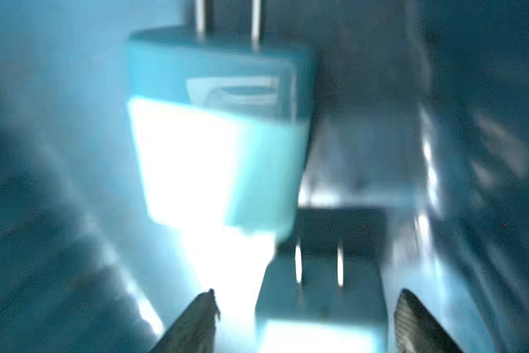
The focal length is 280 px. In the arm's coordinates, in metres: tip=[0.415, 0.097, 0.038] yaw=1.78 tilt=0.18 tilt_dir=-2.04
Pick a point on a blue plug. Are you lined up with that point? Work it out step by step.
Blue plug: pixel (320, 322)
Going straight down, the gripper lands at: (302, 303)
Offset right in the image ≈ 0.007 m
Offset up in the image ≈ 0.003 m
Image right, in the arm's axes = (cos(yaw), sin(yaw)) = (cos(1.78), sin(1.78)) = (-0.208, 0.978)
Image up, in the arm's axes = (-sin(yaw), cos(yaw)) = (-0.978, -0.208)
Move = offset right × image right + offset up × image up = 0.007 × (-0.208, 0.978) + 0.003 × (-0.978, -0.208) = (-0.004, 0.006) m
Target = tip + move = (0.415, 0.097) + (-0.004, 0.006) = (0.411, 0.103) m
Distance to move = √((-0.004)² + 0.006²) = 0.007 m
Lined up (within 0.02 m)? 0.007 < 0.02, so yes
